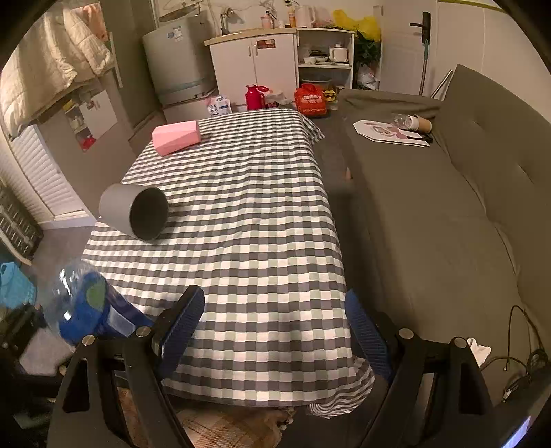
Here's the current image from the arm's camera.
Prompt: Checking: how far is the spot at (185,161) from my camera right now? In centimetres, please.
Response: 36.5

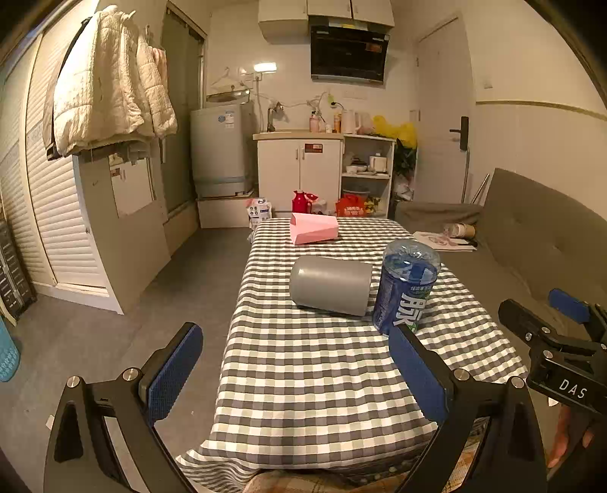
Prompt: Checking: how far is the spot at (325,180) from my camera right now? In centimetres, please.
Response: 188.4

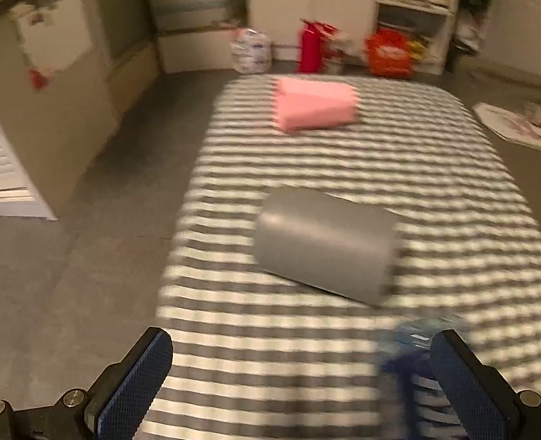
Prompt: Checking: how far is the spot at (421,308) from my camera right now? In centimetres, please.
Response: 22.8

